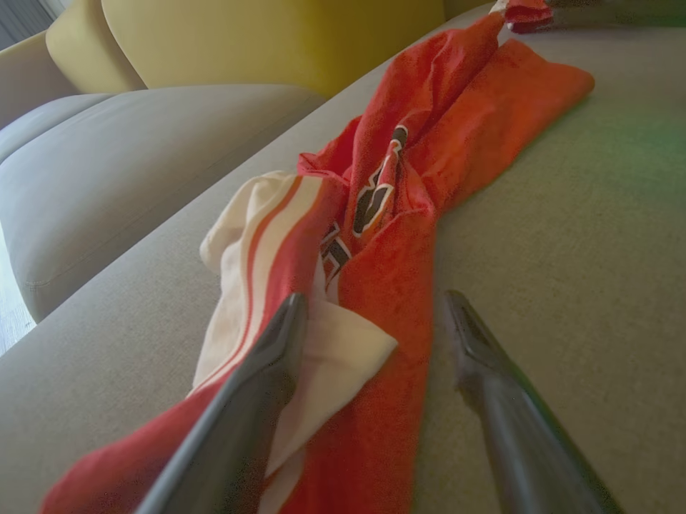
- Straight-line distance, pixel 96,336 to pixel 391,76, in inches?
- I get 10.6 inches.
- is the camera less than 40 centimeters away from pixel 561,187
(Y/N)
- Y
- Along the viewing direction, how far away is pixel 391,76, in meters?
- Depth: 0.253 meters.
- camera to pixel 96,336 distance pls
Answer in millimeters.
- It's about 236 millimeters away.
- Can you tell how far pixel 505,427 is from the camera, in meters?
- I'd estimate 0.062 meters.
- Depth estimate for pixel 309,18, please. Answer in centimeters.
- Maybe 60.1 centimeters.
